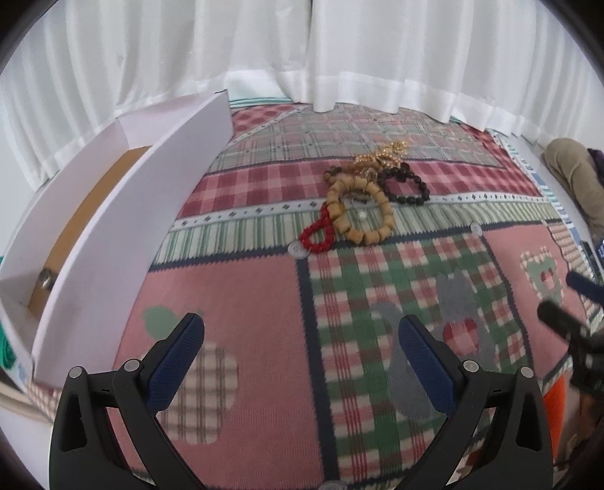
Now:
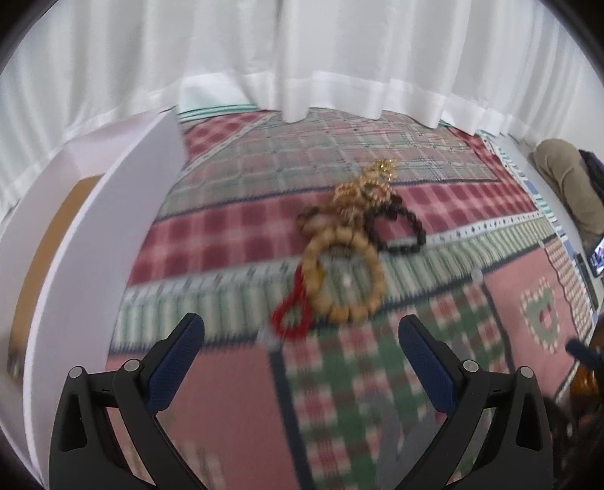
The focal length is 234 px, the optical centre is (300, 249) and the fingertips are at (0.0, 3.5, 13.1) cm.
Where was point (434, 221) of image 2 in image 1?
[438, 187]
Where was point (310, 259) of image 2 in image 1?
[333, 195]
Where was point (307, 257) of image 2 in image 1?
[331, 194]
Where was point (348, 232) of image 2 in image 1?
[364, 180]
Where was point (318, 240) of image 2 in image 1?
[340, 183]
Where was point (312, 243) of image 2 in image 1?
[334, 184]
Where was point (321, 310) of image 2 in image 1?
[340, 229]
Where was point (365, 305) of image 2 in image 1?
[377, 231]
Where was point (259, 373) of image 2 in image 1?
[287, 276]
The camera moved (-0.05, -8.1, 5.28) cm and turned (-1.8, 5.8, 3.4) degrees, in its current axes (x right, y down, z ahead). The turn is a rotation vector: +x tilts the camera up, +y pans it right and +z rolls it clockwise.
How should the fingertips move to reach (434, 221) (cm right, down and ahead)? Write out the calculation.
In image 1: (438, 187)
Lens distortion: too large to triangulate
Depth by eye: about 26.7 cm
Right of the camera: about 17.5 cm
Down from the camera: about -3.6 cm
From the fingertips = (right, down, depth) - fingertips = (17.5, -3.6, 26.7) - (0.0, 3.5, 13.1) = (17.5, -7.1, 13.6) cm
Would the fingertips close on that exact spot? no
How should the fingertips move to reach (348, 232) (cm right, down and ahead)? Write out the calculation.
In image 1: (364, 180)
Lens distortion: too large to triangulate
Depth by eye: about 22.3 cm
Right of the camera = (x - centre x) * depth / focal length = (348 - 300) * 22.3 / 234 = 4.6 cm
Down from the camera = (y - centre y) * depth / focal length = (232 - 249) * 22.3 / 234 = -1.6 cm
From the fingertips = (right, down, depth) - fingertips = (4.6, -1.6, 22.3) - (0.0, 3.5, 13.1) = (4.6, -5.1, 9.2) cm
Would the fingertips close on that exact spot? no
